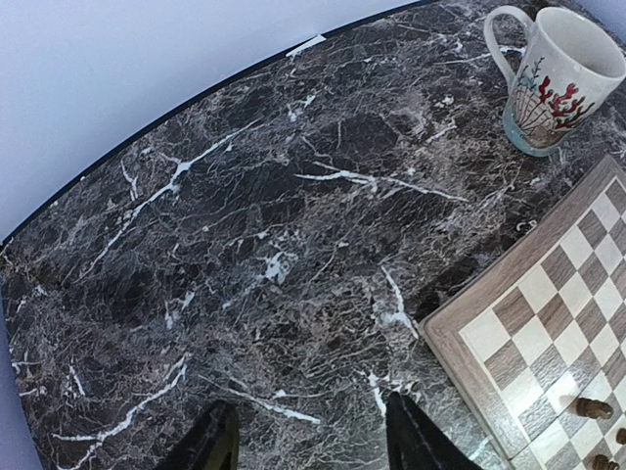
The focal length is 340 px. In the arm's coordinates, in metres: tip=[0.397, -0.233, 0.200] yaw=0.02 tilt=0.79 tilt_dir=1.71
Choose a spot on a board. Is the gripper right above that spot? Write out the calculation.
Board: pixel (529, 340)
Going straight down, the gripper lands at: (339, 378)
Offset right in the image ≈ 0.157 m
Offset up in the image ≈ 0.015 m
Image right, in the arm's axes = (cos(yaw), sin(yaw)) = (cos(0.02), sin(0.02)) = (1.000, 0.020)
Image up, in the arm's axes = (-sin(yaw), cos(yaw)) = (-0.020, 1.000)
Move = offset right × image right + offset up × image up = 0.157 × (1.000, 0.020) + 0.015 × (-0.020, 1.000) = (0.157, 0.018) m
New position = tip + move = (0.397, -0.233) + (0.157, 0.018) = (0.554, -0.215) m
Distance to move = √(0.157² + 0.018²) = 0.158 m
Lined up (within 0.02 m)? 0.158 ≥ 0.02, so no
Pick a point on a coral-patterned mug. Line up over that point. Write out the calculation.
Coral-patterned mug: pixel (572, 66)
Going straight down, the gripper lands at: (339, 378)
Offset right in the image ≈ 0.202 m
Offset up in the image ≈ 0.198 m
Image right, in the arm's axes = (cos(yaw), sin(yaw)) = (cos(0.02), sin(0.02)) = (1.000, 0.020)
Image up, in the arm's axes = (-sin(yaw), cos(yaw)) = (-0.020, 1.000)
Move = offset right × image right + offset up × image up = 0.202 × (1.000, 0.020) + 0.198 × (-0.020, 1.000) = (0.198, 0.202) m
New position = tip + move = (0.397, -0.233) + (0.198, 0.202) = (0.595, -0.031) m
Distance to move = √(0.198² + 0.202²) = 0.283 m
Lined up before the move (within 0.02 m)? 0.283 ≥ 0.02, so no
